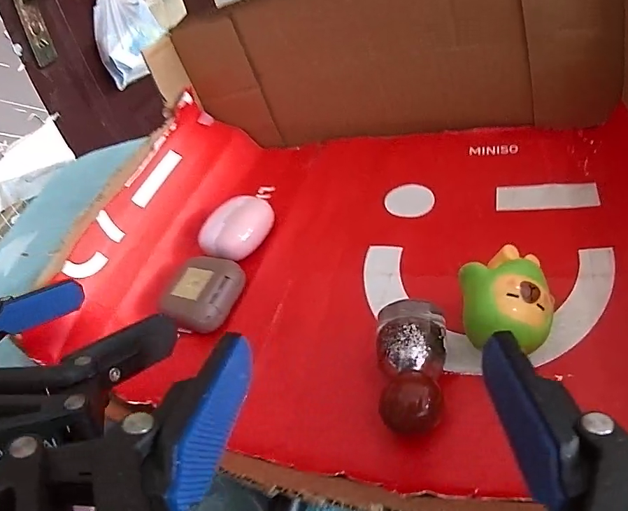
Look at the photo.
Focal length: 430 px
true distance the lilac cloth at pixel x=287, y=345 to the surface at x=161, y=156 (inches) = Not in the image
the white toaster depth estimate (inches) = Not visible
